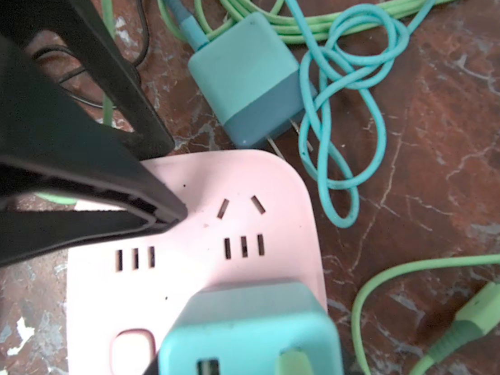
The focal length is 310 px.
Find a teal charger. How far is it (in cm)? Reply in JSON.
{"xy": [243, 69], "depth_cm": 13.0}
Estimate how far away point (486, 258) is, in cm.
13.5
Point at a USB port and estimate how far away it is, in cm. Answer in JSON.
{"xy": [207, 367], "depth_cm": 6.7}
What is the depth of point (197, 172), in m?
0.122
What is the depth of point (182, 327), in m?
0.069
